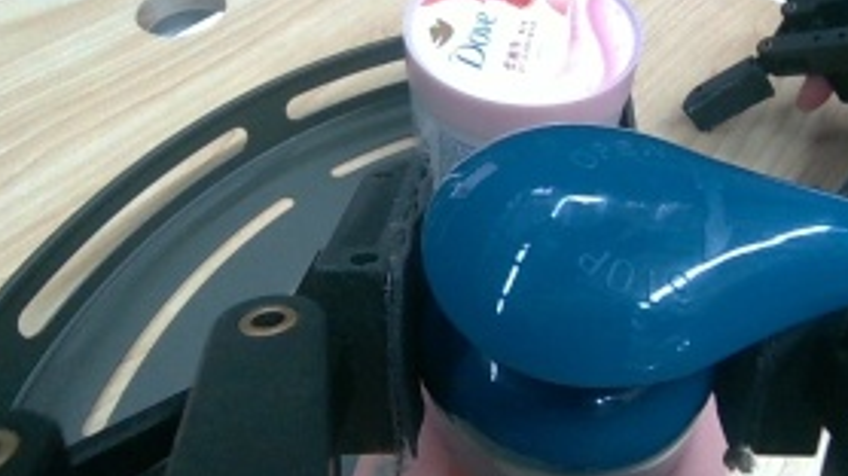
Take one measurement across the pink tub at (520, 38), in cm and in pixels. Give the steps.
Actual size ~ 9.5 cm
Opposite edges: (414, 83), (633, 15)
Apparent size = sqrt((633 - 414)**2 + (83 - 15)**2) = 229 px
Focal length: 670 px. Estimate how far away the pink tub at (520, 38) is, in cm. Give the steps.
Depth = focal length * actual size / apparent size = 670 * 9.5 / 229 = 27.8 cm
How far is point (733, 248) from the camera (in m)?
0.075
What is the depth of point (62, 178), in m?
0.298
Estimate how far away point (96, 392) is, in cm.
23.5
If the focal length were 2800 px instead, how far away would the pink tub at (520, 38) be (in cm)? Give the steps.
Depth = focal length * actual size / apparent size = 2800 * 9.5 / 229 = 116.2 cm
